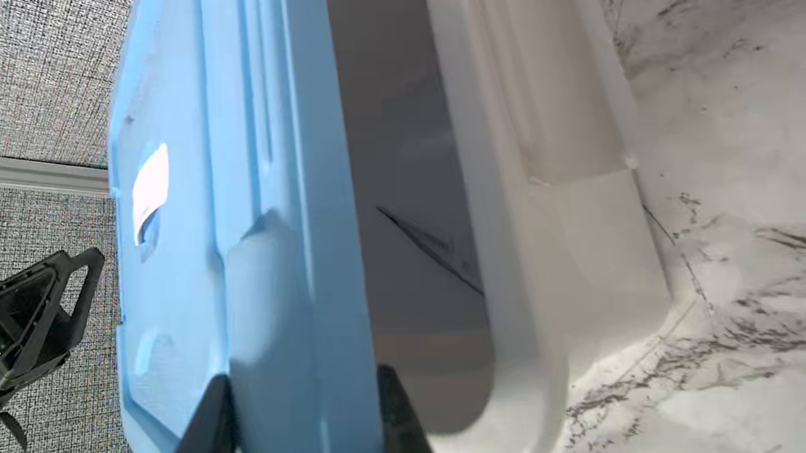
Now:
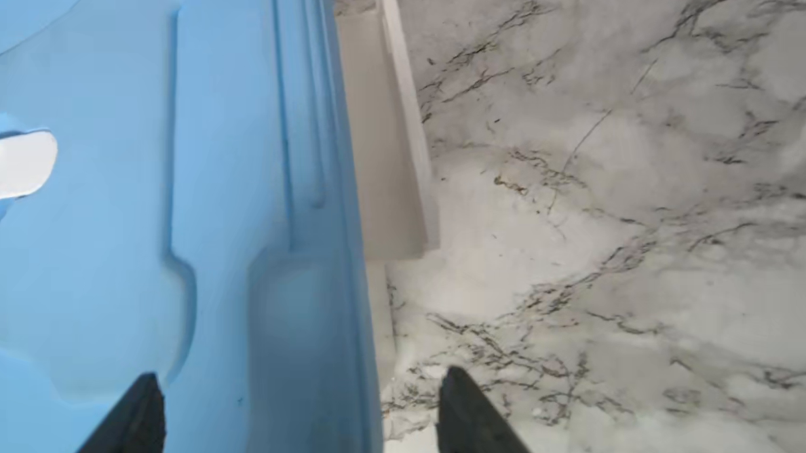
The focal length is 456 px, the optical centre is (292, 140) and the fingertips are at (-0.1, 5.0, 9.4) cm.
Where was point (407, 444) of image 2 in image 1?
[743, 390]
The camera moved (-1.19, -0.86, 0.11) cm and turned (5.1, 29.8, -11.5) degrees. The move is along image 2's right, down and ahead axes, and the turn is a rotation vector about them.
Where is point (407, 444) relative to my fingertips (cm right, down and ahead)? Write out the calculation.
In image 1: (743, 390)
Lens distortion: small, but non-square pixels can throw off triangulation
Depth by eye ≈ 24.8 cm
Right of the camera ≈ 6.3 cm
Down from the camera ≈ 15.5 cm
Offset = (right, down, depth) - fingertips = (6.3, 15.5, 24.8) - (-0.1, 5.0, 9.4) = (6.4, 10.5, 15.4) cm
Between the fingers? no
